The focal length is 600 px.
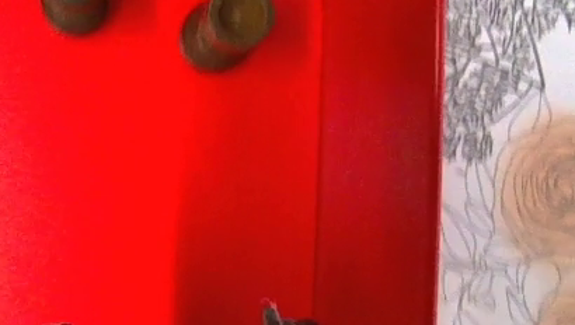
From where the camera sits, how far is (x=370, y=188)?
4.88 inches

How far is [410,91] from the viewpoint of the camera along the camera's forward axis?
0.357 ft

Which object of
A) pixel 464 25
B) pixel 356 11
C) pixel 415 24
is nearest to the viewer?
pixel 415 24

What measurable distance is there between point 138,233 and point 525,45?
11.3cm

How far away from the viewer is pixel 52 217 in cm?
13.4

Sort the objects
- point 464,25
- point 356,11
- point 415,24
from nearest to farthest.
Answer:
point 415,24
point 356,11
point 464,25

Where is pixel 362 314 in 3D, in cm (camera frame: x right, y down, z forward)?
(1.4, 3.0, 12.7)

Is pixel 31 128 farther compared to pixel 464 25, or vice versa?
pixel 464 25

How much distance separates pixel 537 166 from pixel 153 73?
105 millimetres

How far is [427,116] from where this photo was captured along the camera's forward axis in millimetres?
103

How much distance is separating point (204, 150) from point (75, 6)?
0.158 ft

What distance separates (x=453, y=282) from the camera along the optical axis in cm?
16.9

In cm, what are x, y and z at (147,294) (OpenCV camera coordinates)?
(-3.4, 3.2, 14.2)

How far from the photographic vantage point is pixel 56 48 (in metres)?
0.133

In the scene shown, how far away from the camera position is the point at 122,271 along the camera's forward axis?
0.459ft

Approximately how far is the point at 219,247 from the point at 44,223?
42mm

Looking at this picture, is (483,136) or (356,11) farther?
(483,136)

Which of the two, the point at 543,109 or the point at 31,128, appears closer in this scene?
the point at 31,128

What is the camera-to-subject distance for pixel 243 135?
147 mm

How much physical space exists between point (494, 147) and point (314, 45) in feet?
0.185

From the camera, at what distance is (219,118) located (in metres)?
0.146

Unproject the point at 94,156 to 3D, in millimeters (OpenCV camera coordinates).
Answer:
(-46, -1, 137)

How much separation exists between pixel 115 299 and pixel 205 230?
27 mm
